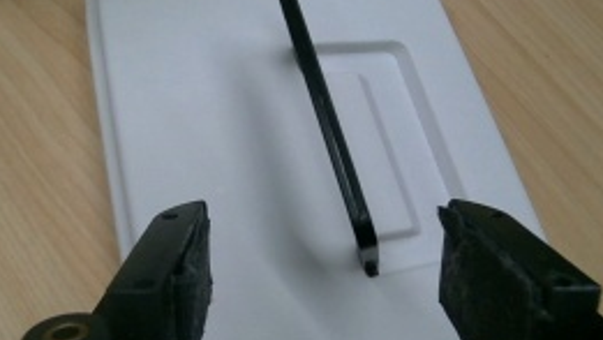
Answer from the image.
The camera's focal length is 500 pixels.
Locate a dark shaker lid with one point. Not in frame
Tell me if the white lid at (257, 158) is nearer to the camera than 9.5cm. No
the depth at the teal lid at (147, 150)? Can't see any teal lid
